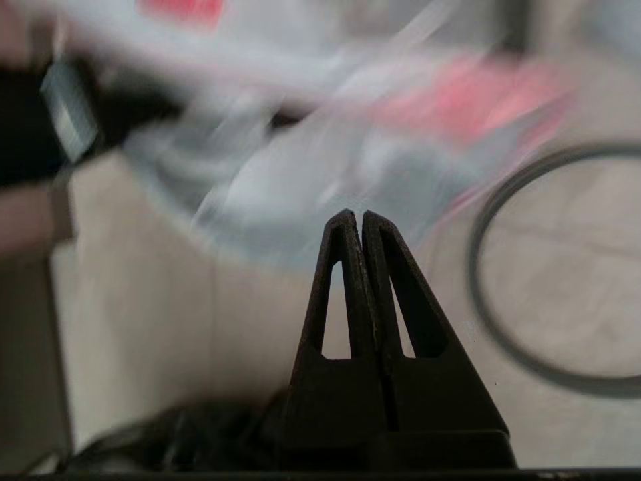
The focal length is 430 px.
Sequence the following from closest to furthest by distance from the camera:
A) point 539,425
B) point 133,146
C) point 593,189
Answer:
point 133,146 < point 593,189 < point 539,425

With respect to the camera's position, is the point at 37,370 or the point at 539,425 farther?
the point at 37,370

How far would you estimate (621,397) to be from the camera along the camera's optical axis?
42.8 cm

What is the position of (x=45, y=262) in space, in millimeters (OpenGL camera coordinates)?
(-525, -41, -815)

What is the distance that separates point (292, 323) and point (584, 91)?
1.371 ft

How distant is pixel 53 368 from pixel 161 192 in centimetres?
83.0

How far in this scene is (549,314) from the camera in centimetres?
43.6

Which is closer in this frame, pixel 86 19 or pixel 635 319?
pixel 86 19

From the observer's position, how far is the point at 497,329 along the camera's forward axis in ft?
1.516

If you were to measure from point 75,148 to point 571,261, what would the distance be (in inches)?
16.91

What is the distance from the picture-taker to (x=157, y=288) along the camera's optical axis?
2.255 feet

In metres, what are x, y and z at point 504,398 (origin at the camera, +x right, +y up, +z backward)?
(0.212, -0.182, -0.483)

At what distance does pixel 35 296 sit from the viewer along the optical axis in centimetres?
81.2

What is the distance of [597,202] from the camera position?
1.288 ft

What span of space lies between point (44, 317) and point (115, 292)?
0.221 meters

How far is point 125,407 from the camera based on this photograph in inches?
32.81

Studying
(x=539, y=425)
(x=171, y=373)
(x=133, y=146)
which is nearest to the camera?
(x=133, y=146)

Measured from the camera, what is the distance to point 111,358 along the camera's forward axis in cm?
80.6

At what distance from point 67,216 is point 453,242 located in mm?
643

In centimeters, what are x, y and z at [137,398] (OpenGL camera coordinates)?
(-34.2, -29.7, -80.1)

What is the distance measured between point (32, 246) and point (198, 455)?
0.485 m

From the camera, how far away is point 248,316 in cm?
60.8

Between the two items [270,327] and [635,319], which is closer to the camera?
[635,319]
